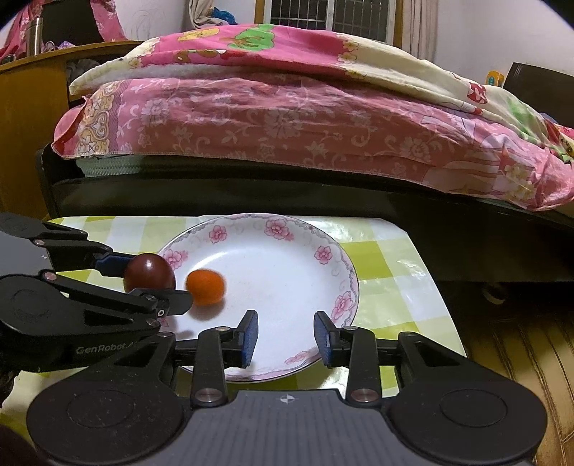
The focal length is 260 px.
With the surface at [353, 283] set to zero depth, the surface at [432, 62] sits at 67.4 inches.
Between the green-and-white checked cloth at [387, 272] and the small orange fruit at [205, 287], the one more in the foreground is the small orange fruit.
Between the green-and-white checked cloth at [387, 272] and the small orange fruit at [205, 287], the distance is 7.1 inches.
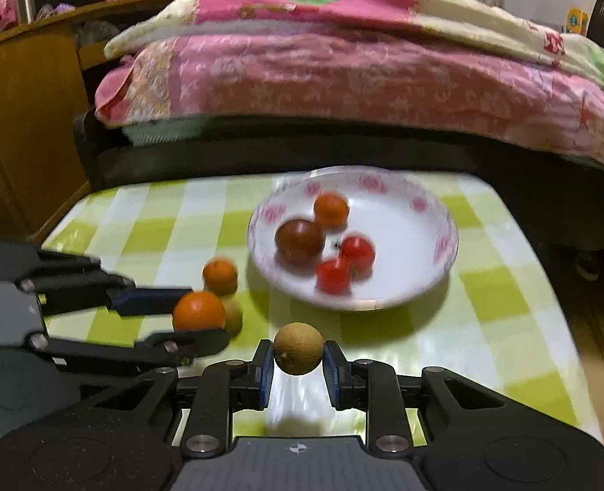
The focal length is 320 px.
With the longan at [299, 347] set to zero depth, the plate at [437, 267] sits at 4.0 inches.
Between the surface at [248, 387] and the small orange at [221, 274], the one more in the foreground is the surface at [248, 387].
Between the small orange at [221, 274] and the plate at [437, 267], the distance is 6.9 inches.
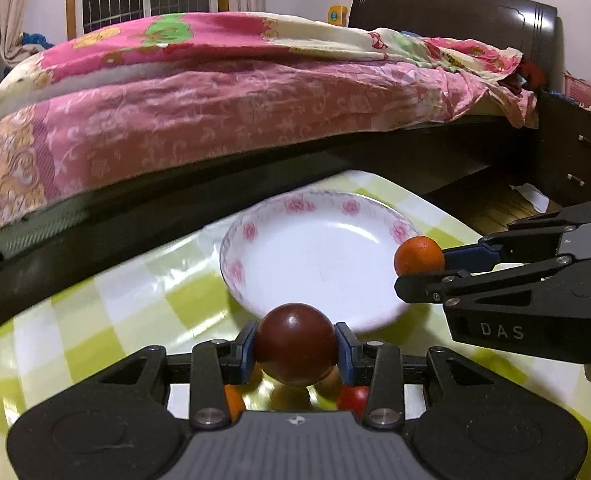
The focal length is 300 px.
With the surface at [164, 319] set to zero depth, the surface at [450, 61] sits at 18.4 inches.
Between the surface at [414, 118] and the surface at [172, 223], the one more in the foreground is the surface at [172, 223].
Between the surface at [414, 118] and the surface at [450, 61], the distance is 18.9 inches.
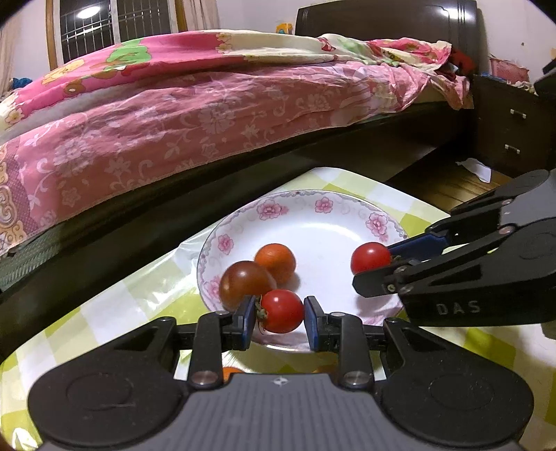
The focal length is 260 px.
With the red cherry tomato at [282, 311] set to zero depth, the flowered plate at [323, 222] sits at 5.2 inches.
Between the surface at [190, 309] and the surface at [369, 47], the one more in the foreground is the surface at [190, 309].
Between the surface at [190, 309] and the surface at [323, 415], the distance is 7.4 inches.
